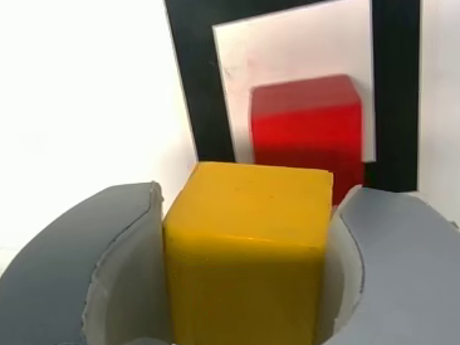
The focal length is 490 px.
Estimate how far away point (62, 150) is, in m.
0.24
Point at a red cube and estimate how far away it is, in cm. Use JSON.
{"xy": [307, 129], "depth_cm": 17.8}
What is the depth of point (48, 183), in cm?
25.6
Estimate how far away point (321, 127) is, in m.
0.18
